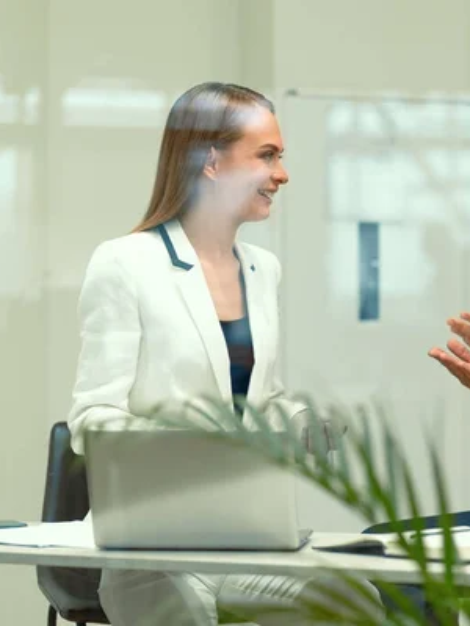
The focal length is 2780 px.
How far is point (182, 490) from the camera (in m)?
4.738
